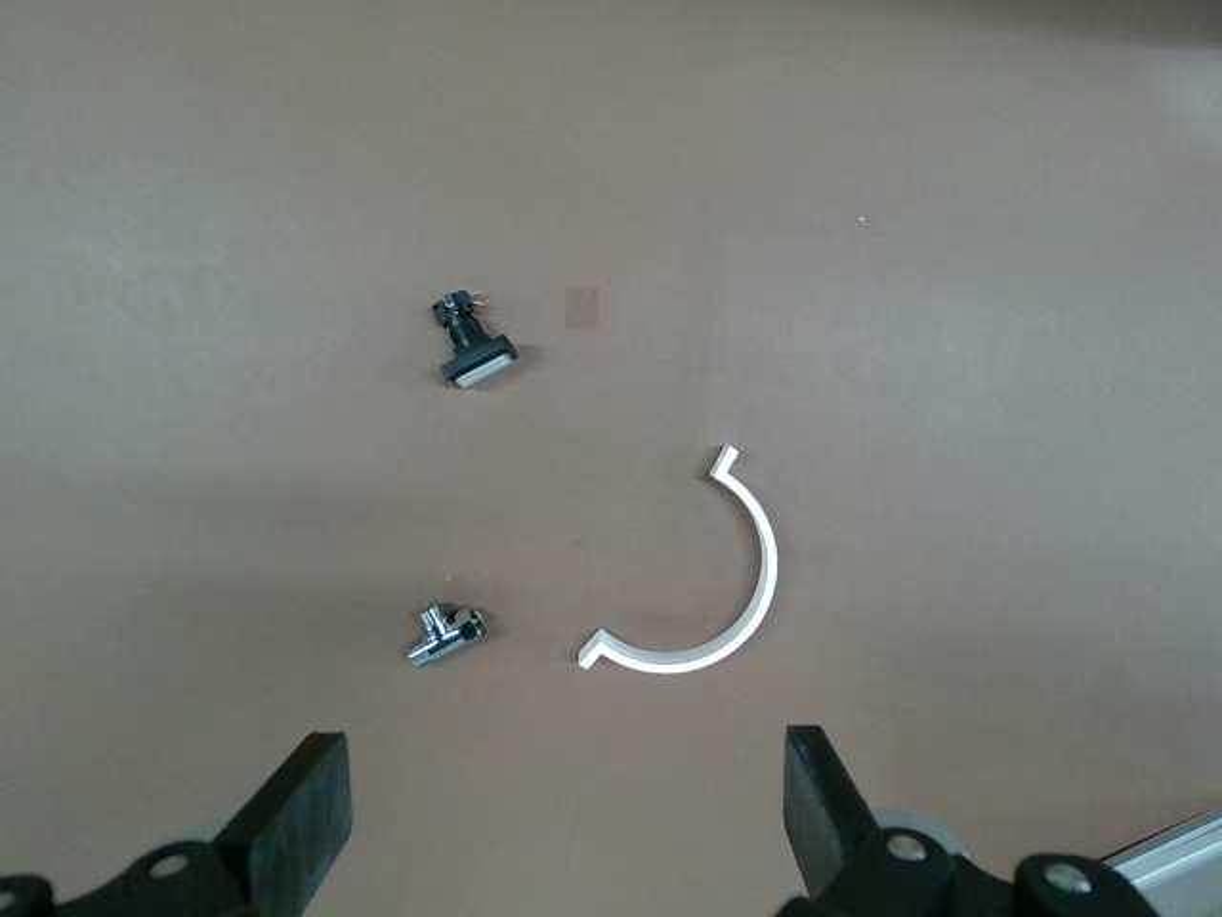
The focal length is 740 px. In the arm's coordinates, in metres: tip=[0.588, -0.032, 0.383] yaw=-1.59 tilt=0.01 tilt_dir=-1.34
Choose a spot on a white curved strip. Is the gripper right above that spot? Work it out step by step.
White curved strip: at (646, 660)
Spot straight below the gripper: (598, 506)
Error right in the image ~ 0.033 m
Error up in the image ~ -0.114 m
Image right, in the arm's axes = (cos(yaw), sin(yaw)) = (cos(-1.59), sin(-1.59)) = (-0.019, -1.000)
Image up, in the arm's axes = (-sin(yaw), cos(yaw)) = (1.000, -0.019)
Move = error right * image right + error up * image up = 0.033 * (-0.019, -1.000) + (-0.114) * (1.000, -0.019) = (-0.115, -0.031) m
Goal = tip + move = (0.588, -0.032) + (-0.115, -0.031) = (0.473, -0.063) m
Distance to move = sqrt((-0.115)**2 + (-0.031)**2) = 0.119 m
Lined up (within 0.02 m)? 0.119 >= 0.02, so no
